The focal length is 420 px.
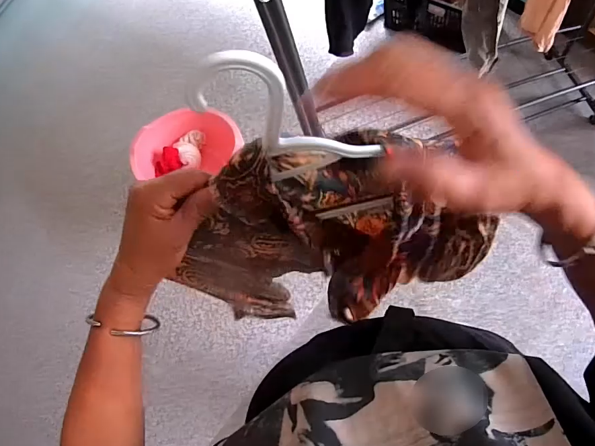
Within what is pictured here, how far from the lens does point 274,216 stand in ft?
1.14

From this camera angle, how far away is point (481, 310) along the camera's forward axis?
130.8 cm

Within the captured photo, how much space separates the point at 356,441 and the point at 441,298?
121.2 cm

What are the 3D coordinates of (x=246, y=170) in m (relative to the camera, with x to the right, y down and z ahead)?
(-0.037, -0.038, 0.298)

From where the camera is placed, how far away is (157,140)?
1.31 meters

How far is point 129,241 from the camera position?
12.14 inches

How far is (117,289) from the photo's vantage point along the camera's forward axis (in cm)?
31.2

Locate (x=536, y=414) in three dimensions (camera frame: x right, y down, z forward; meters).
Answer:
(0.138, 0.109, 0.190)

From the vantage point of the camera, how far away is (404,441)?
0.21 m

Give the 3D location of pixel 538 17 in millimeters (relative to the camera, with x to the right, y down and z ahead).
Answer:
(590, -547, 827)

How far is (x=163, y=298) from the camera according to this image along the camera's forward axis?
1527 millimetres

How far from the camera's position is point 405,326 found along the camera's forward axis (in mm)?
374

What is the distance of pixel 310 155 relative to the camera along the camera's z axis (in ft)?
1.06
